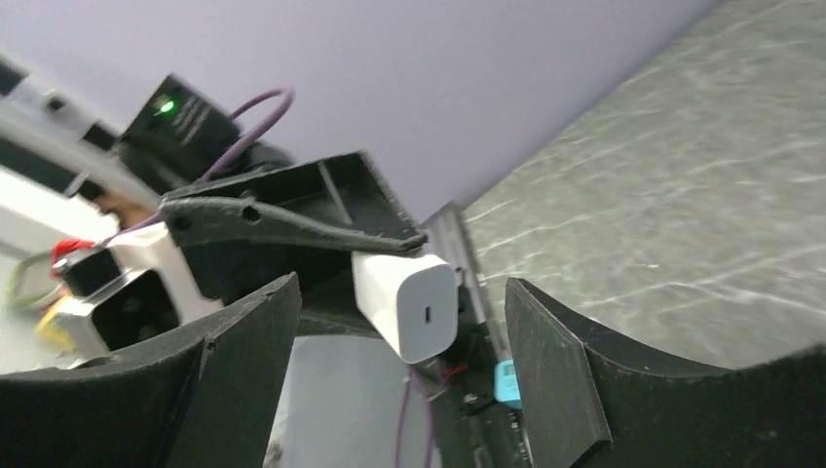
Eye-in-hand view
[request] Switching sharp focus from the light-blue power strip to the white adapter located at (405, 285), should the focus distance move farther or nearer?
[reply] nearer
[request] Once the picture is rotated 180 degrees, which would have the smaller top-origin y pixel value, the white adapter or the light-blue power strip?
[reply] the light-blue power strip
